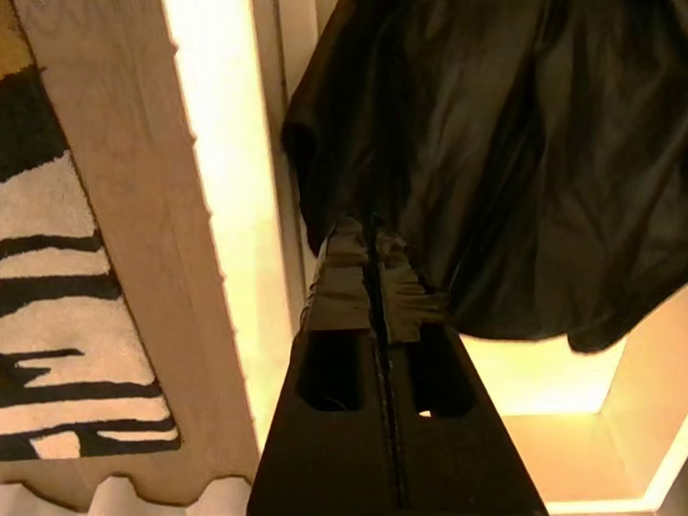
Operator: Estimate, in the real 3D scene, the distance from the point at (x=116, y=2) to the point at (x=82, y=158). (in inches)
Robot: 6.3 inches
Operator: Estimate the distance from the camera to the point at (x=82, y=158). (in inches)
Robot: 21.9 inches
Operator: How far is the point at (x=172, y=277) from me, looking through this camera (inches)?
Robot: 25.7 inches
Operator: Say the depth of the point at (x=101, y=342). (in inches)
Robot: 27.2 inches
Operator: I want to know how far the point at (x=134, y=366) is from the camera. (in inches)
Robot: 28.4 inches
Operator: Need to know the nearer one: the point at (x=116, y=2) or the point at (x=147, y=286).
Robot: The point at (x=116, y=2)
Operator: From the camera, how far is the point at (x=28, y=91) (inches)?
Robot: 20.2 inches
Operator: What's the spatial distance between the point at (x=134, y=366) and the point at (x=147, y=286) (inches)?
Robot: 5.3 inches
